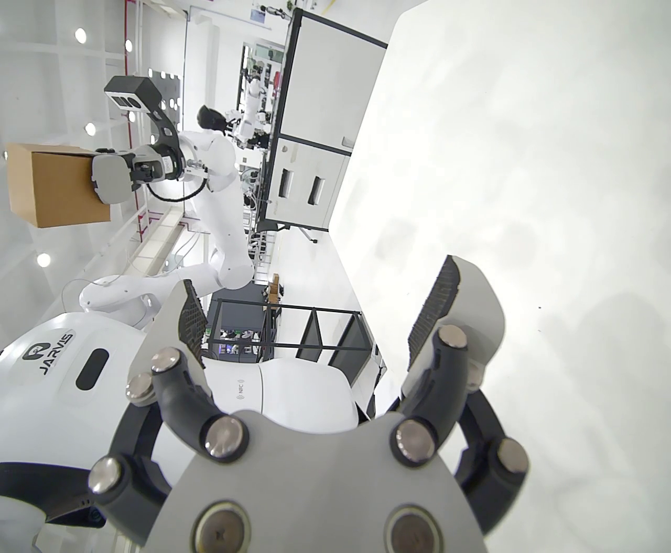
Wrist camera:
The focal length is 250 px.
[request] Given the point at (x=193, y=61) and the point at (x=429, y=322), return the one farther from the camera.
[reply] The point at (x=193, y=61)
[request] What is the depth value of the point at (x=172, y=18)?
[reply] About 4.85 m
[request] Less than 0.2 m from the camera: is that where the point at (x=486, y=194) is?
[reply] No
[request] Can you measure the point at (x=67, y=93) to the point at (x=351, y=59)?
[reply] About 6.10 m
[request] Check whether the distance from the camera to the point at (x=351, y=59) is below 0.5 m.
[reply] No
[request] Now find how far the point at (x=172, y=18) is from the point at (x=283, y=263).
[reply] About 5.77 m
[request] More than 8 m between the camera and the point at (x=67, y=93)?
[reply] No
